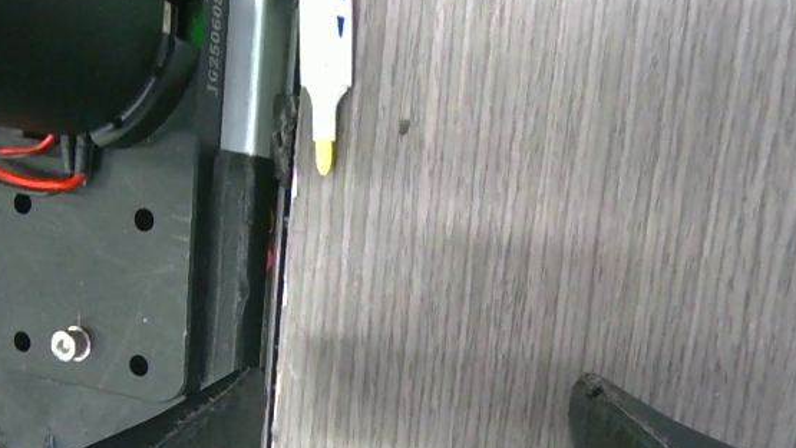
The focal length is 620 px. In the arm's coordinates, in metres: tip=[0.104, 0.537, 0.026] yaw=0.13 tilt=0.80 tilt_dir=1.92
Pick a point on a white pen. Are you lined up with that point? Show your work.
White pen: pixel (327, 19)
Spot straight below the gripper: (422, 376)
Offset right in the picture ≈ -0.022 m
Offset up in the picture ≈ 0.088 m
Picture right, in the arm's axes = (cos(yaw), sin(yaw)) = (cos(0.13), sin(0.13)) = (0.992, 0.130)
Picture up, in the arm's axes = (-sin(yaw), cos(yaw)) = (-0.130, 0.992)
Move = offset right × picture right + offset up × picture up = -0.022 × (0.992, 0.130) + 0.088 × (-0.130, 0.992) = (-0.033, 0.084) m
Target = tip + move = (0.104, 0.537) + (-0.033, 0.084) = (0.071, 0.621) m
Distance to move = √((-0.033)² + 0.084²) = 0.090 m
Lined up (within 0.02 m)? 0.090 ≥ 0.02, so no
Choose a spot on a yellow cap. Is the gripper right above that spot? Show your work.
Yellow cap: pixel (323, 144)
Spot straight below the gripper: (422, 376)
Offset right in the picture ≈ -0.024 m
Offset up in the picture ≈ 0.059 m
Picture right, in the arm's axes = (cos(yaw), sin(yaw)) = (cos(0.13), sin(0.13)) = (0.992, 0.130)
Picture up, in the arm's axes = (-sin(yaw), cos(yaw)) = (-0.130, 0.992)
Move = offset right × picture right + offset up × picture up = -0.024 × (0.992, 0.130) + 0.059 × (-0.130, 0.992) = (-0.031, 0.055) m
Target = tip + move = (0.104, 0.537) + (-0.031, 0.055) = (0.073, 0.592) m
Distance to move = √((-0.031)² + 0.055²) = 0.063 m
Lined up (within 0.02 m)? 0.063 ≥ 0.02, so no
